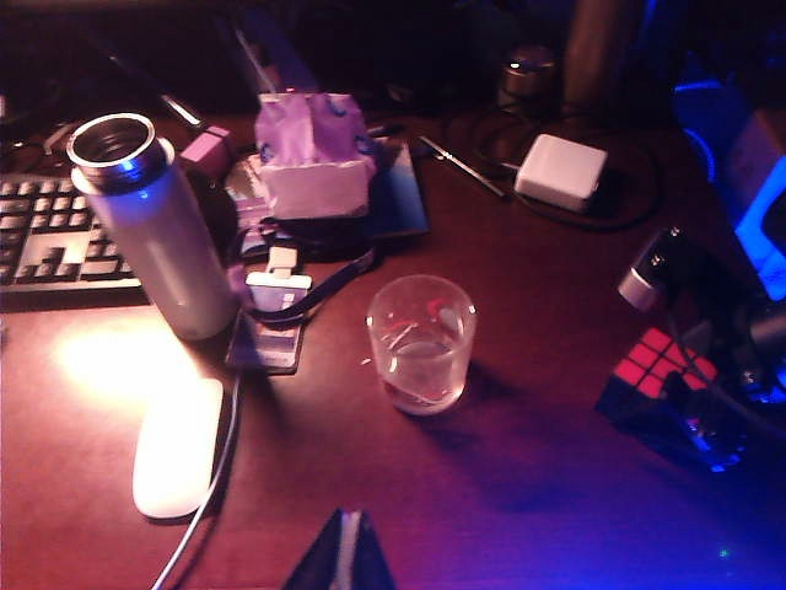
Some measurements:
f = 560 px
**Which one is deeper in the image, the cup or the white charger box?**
The white charger box

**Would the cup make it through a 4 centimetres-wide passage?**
No

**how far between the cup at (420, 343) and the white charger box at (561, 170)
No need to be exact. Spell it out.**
Twenty-six centimetres

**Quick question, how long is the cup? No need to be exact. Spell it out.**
Eleven centimetres

